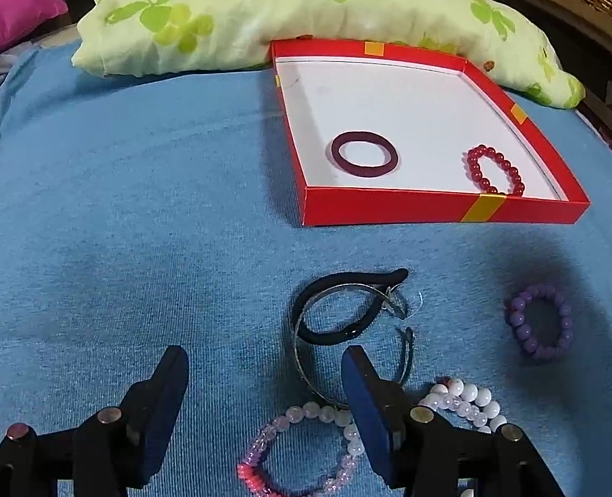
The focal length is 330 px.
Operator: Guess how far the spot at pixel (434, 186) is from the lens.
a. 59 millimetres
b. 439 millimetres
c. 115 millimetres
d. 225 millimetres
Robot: d. 225 millimetres
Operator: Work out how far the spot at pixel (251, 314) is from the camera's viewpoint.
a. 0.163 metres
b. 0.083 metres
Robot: a. 0.163 metres
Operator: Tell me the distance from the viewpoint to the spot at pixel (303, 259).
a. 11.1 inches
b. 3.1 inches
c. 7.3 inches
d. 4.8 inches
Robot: c. 7.3 inches
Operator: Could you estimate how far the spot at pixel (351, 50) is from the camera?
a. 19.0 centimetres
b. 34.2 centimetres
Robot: b. 34.2 centimetres
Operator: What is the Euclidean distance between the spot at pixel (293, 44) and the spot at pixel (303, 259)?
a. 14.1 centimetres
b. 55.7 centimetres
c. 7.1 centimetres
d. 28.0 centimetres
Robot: d. 28.0 centimetres
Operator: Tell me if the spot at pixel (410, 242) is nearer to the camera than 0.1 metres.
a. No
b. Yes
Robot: a. No
